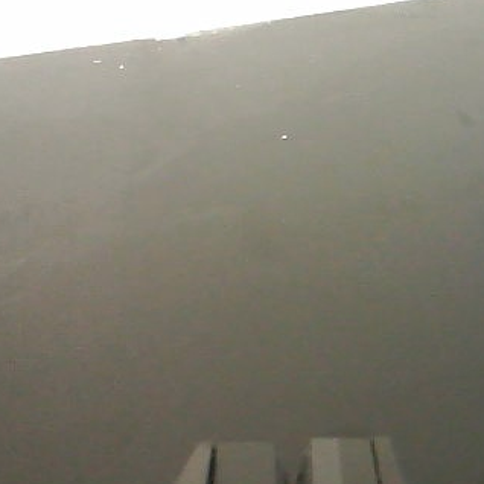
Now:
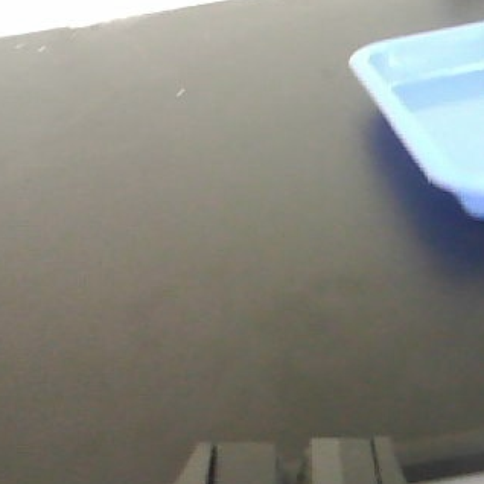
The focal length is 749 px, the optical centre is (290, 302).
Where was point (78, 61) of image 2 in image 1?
[163, 85]
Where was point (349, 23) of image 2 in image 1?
out of view
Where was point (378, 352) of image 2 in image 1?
out of view
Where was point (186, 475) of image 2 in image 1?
on the gripper
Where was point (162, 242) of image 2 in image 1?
[271, 371]
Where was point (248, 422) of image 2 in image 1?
out of view
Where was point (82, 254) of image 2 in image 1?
[167, 381]
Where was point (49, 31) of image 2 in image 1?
[131, 43]
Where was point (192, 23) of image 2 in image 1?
[295, 41]
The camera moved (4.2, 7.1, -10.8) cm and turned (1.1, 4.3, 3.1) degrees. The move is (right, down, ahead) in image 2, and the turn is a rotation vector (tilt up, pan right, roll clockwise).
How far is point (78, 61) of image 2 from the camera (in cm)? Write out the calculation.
In image 1: (163, 85)
Lens distortion: small
With the camera's turn undone = (163, 85) rotated by (-1.1, -4.3, -3.1) degrees = (94, 106)
Disparity in y = 106 - 61 = 45 px
Pixels from centre = 106 - 302 = -196 px
Depth = (focal length × move down - pixels from centre × move ahead) / disparity = (749 × 7.1 - (-196) × (-10.8)) / 45 = (5317.9 - 2116.8) / 45 = 3201.1 / 45 = 71.1 cm
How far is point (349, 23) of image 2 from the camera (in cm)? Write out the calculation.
In image 1: out of view, so can't triangulate
Depth by eye ≈ 71.0 cm
